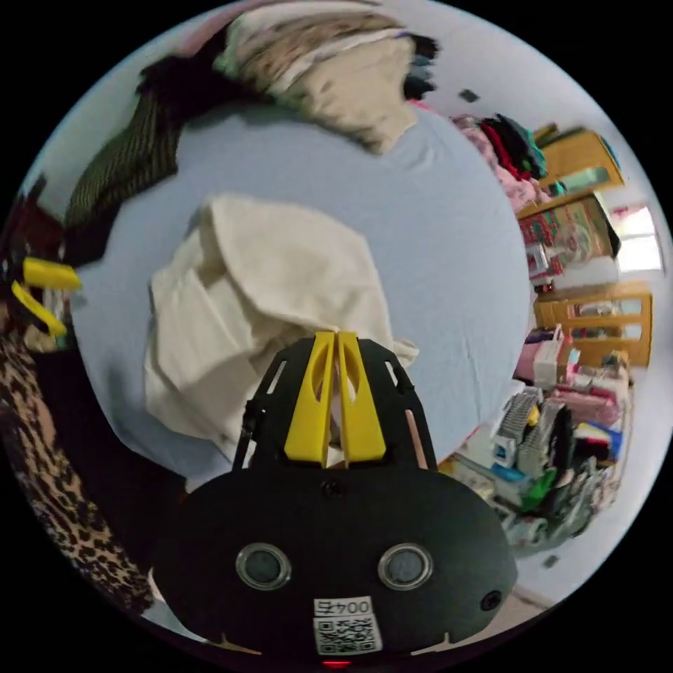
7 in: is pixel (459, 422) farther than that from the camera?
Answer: Yes
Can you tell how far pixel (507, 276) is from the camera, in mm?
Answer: From where the picture was taken, pixel (507, 276) is about 479 mm away.
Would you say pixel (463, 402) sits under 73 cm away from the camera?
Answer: Yes
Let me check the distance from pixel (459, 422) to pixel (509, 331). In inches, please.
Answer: A straight line from pixel (459, 422) to pixel (509, 331) would be 13.5 in long.
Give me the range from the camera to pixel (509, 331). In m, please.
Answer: The range from the camera to pixel (509, 331) is 0.478 m.
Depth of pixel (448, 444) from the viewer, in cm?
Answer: The distance between the lens and pixel (448, 444) is 40.6 cm.
